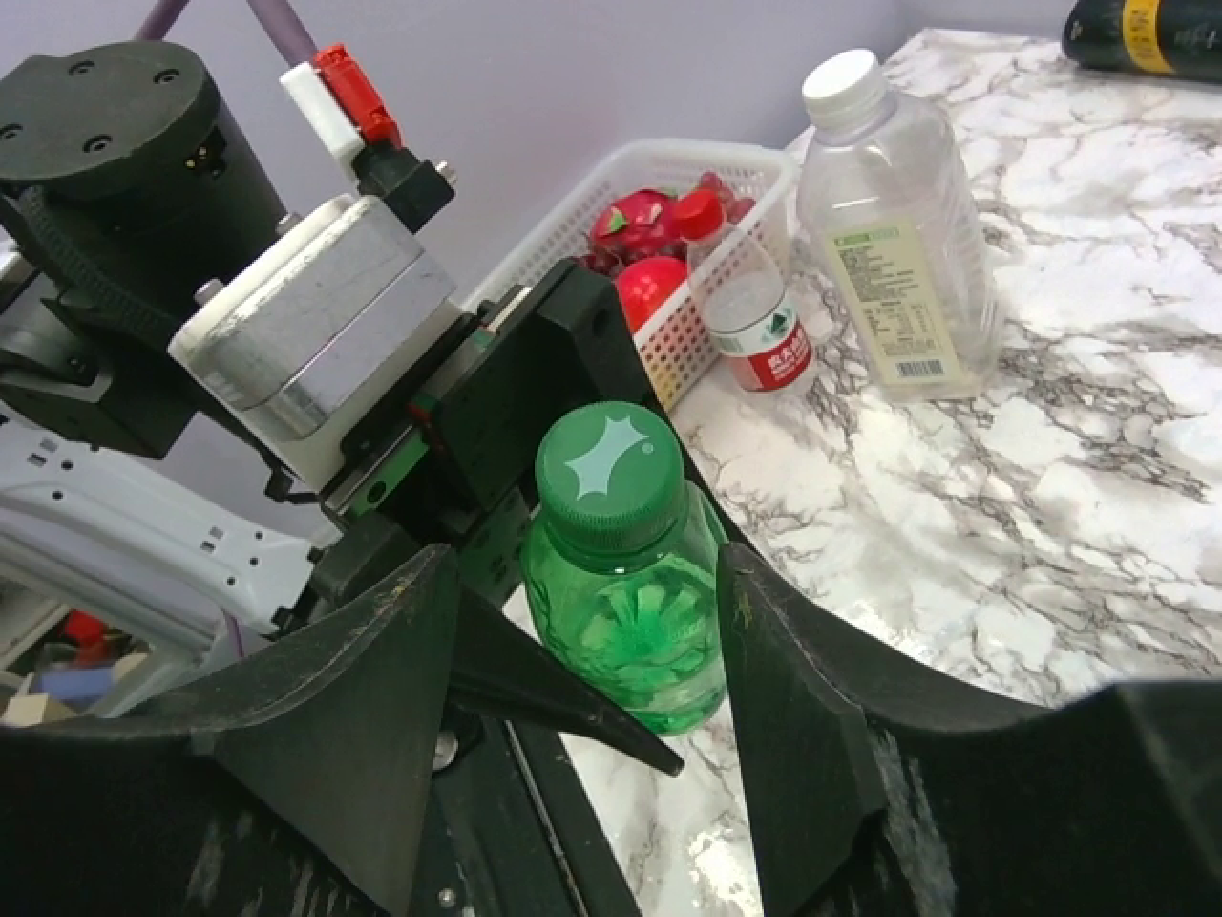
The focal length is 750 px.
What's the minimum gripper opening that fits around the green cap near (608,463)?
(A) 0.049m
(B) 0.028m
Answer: (B)
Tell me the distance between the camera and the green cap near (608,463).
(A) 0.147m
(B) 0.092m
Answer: (A)
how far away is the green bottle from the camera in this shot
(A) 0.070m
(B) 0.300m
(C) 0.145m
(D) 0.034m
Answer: (C)
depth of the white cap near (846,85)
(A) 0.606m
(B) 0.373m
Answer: (B)
